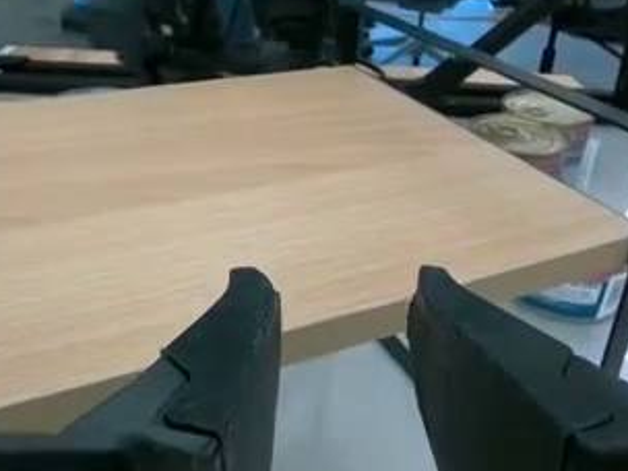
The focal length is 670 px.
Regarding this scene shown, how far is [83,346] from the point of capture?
0.509 ft

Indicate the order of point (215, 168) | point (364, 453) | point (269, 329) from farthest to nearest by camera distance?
point (364, 453), point (215, 168), point (269, 329)

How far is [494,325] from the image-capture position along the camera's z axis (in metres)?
0.085

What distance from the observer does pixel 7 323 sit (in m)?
0.160

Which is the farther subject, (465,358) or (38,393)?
(38,393)

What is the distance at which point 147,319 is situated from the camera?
0.543 feet

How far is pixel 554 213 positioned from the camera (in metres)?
0.229

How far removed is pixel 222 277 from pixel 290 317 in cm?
2.6

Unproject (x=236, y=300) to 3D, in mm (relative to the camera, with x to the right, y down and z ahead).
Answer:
(-11, 9, 93)

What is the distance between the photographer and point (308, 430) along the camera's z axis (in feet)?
1.158

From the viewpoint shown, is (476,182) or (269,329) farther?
(476,182)

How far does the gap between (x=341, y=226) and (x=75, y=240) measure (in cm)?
8.1

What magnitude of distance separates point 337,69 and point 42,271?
223 millimetres

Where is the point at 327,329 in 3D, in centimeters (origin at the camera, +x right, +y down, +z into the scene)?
(0.3, 2.3, 17.1)

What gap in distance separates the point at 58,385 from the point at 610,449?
0.388 ft

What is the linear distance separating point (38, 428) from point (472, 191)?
162 millimetres

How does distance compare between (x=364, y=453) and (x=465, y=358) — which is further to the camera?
(x=364, y=453)

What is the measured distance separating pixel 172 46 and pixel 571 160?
401 millimetres

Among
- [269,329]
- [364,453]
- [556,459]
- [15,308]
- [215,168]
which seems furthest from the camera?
[364,453]

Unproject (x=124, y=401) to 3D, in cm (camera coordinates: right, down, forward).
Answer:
(-1.8, 1.6, 6.5)

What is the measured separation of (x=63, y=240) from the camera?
0.640 feet

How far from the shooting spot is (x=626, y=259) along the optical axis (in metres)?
0.226

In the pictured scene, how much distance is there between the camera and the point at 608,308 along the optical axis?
43.4cm
